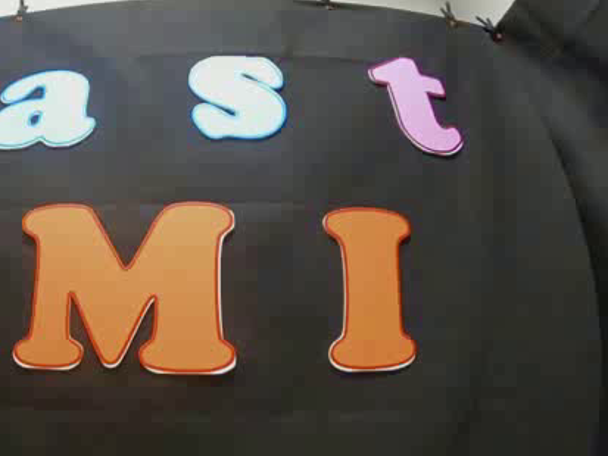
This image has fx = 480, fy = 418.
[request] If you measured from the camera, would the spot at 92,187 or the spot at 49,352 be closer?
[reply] spot at 49,352
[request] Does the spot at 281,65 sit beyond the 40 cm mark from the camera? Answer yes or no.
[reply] yes
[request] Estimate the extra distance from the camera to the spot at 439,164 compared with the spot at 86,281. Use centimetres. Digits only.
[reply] 21.1
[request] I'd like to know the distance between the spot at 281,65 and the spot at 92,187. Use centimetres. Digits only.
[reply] 51.1
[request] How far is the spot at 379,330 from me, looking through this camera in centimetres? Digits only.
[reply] 79.6
